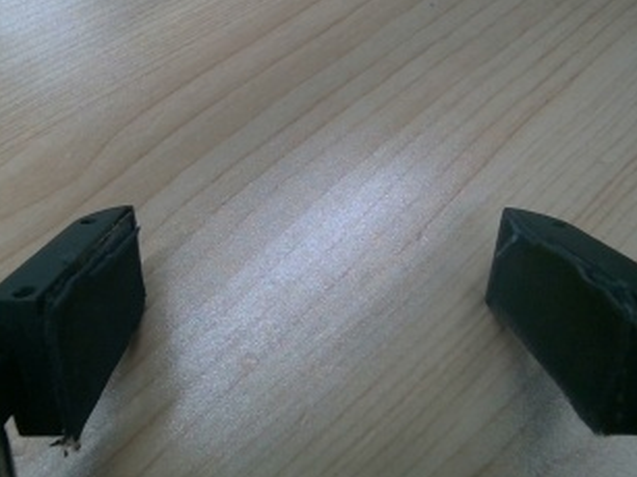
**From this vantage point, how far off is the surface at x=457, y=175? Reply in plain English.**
The depth is 12.2 centimeters.

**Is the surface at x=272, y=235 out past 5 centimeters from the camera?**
Yes.

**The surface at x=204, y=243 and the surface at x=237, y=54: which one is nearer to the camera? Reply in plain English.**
The surface at x=204, y=243, by the look of it.

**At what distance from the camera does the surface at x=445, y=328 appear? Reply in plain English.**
I'd say 10.4 centimeters.

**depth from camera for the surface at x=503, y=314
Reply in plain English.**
Depth: 10.1 centimeters.

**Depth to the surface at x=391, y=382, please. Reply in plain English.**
I'd estimate 9.8 centimeters.

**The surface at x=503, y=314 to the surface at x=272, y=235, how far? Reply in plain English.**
Roughly 5.5 centimeters.

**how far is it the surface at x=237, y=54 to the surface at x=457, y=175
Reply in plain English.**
Around 7.3 centimeters.

